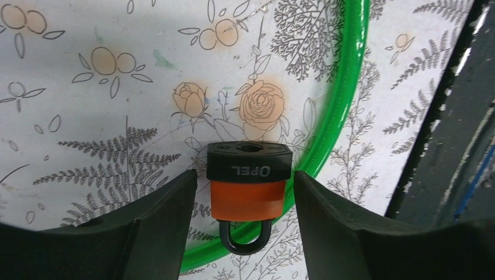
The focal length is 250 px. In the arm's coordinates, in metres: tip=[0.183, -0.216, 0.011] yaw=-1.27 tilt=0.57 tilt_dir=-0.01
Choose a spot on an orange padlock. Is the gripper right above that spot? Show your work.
Orange padlock: pixel (248, 198)
Going straight down, the gripper lands at: (245, 174)
Gap right in the picture ≈ -0.001 m
Gap up in the picture ≈ -0.008 m
Picture right, in the arm's axes = (cos(yaw), sin(yaw)) = (cos(-1.27), sin(-1.27)) = (0.296, -0.955)
Picture up, in the arm's axes = (-sin(yaw), cos(yaw)) = (0.955, 0.296)
Move = gap right · picture right + gap up · picture up = -0.001 · (0.296, -0.955) + (-0.008) · (0.955, 0.296) = (-0.008, -0.001) m
Goal = tip + move = (0.183, -0.216) + (-0.008, -0.001) = (0.175, -0.217) m
Distance to move = √((-0.008)² + (-0.001)²) = 0.008 m
Lined up (within 0.02 m)? 0.008 < 0.02, so yes
